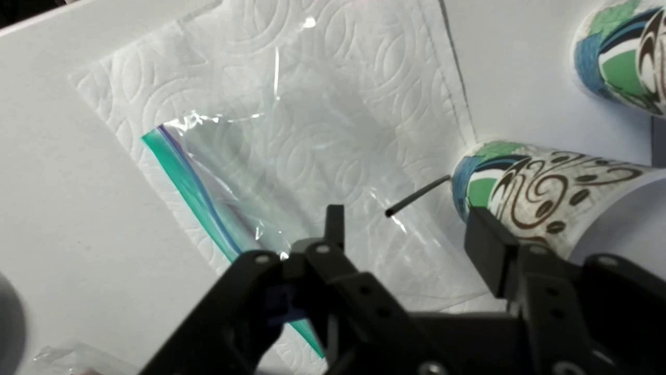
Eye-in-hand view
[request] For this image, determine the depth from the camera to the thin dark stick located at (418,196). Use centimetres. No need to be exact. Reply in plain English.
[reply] Depth: 25 cm.
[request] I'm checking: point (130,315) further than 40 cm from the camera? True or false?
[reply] false
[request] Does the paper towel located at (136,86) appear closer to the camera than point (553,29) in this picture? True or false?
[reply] true
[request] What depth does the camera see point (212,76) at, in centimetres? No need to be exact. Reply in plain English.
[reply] The camera is 20 cm from point (212,76).
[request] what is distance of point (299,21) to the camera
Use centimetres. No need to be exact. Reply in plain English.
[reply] I'd estimate 20 cm.
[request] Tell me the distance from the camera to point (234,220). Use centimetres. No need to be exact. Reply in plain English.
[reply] Looks like 22 cm.
